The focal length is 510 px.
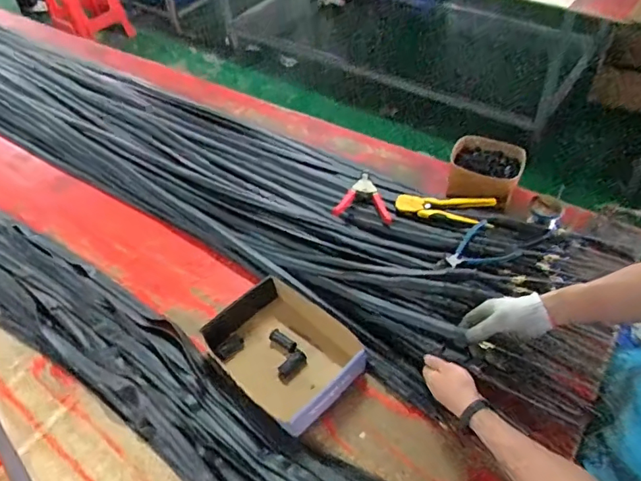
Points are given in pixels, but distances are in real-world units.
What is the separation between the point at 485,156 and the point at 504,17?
60.23 inches

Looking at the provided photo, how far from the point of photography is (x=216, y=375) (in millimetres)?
905

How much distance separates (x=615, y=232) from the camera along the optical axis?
101.7 cm

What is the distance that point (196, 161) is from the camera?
4.204 feet

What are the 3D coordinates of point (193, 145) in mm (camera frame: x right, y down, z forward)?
(-330, -245, 1324)

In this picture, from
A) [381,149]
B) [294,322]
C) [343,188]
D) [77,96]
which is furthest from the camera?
[77,96]

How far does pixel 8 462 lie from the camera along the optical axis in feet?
2.69

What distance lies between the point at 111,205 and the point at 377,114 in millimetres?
1908

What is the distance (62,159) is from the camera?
4.476 feet

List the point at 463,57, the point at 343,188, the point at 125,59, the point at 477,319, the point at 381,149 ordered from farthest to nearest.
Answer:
the point at 463,57
the point at 125,59
the point at 381,149
the point at 343,188
the point at 477,319

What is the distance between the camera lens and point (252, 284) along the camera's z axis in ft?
3.45

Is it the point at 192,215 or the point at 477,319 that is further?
the point at 192,215

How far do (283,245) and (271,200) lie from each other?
0.474ft

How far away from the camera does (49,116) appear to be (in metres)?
1.47

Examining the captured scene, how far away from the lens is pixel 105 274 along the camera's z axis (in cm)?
108.9

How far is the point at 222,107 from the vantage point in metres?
1.56

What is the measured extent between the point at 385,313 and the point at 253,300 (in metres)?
0.25

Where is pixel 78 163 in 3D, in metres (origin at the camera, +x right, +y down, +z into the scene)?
(-0.640, -0.204, 1.347)

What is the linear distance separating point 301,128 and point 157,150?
1.292ft

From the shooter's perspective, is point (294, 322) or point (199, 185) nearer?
point (294, 322)

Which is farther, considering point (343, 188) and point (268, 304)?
point (343, 188)

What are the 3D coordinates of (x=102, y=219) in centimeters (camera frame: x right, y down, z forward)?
(-51.3, -4.9, 120.2)

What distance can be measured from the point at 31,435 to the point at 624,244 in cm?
116.5
